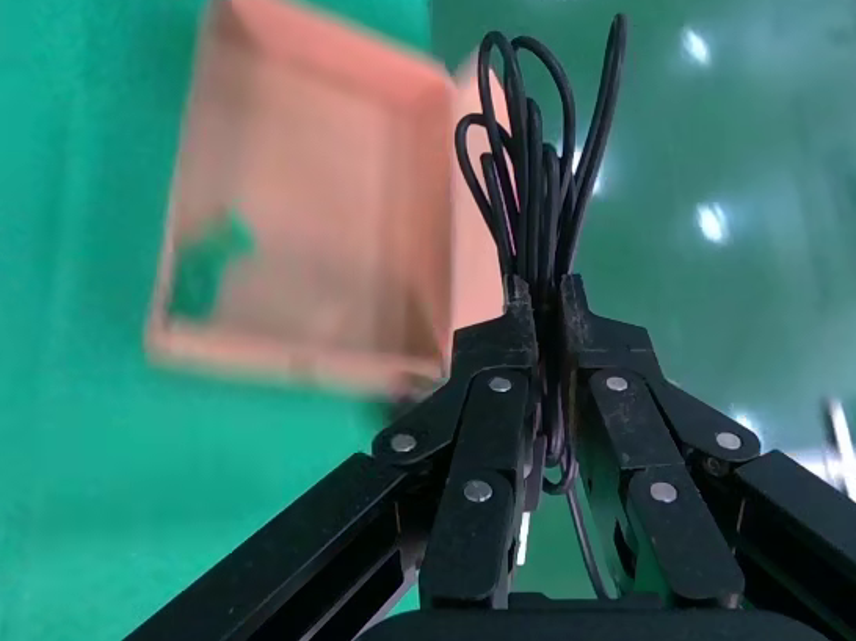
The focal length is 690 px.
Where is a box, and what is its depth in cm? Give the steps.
Position in the image: (326, 262)
Edges: (312, 380), (374, 34)
Apparent span = √((374 - 312)² + (380 - 34)²) = 352 px
Physical span ≈ 24.1 cm
Distance = focal length × physical span / apparent span = 690 × 24.1 / 352 = 47.2 cm
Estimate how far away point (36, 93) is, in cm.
36.3
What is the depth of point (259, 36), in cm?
44.9
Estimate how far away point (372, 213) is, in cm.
46.9
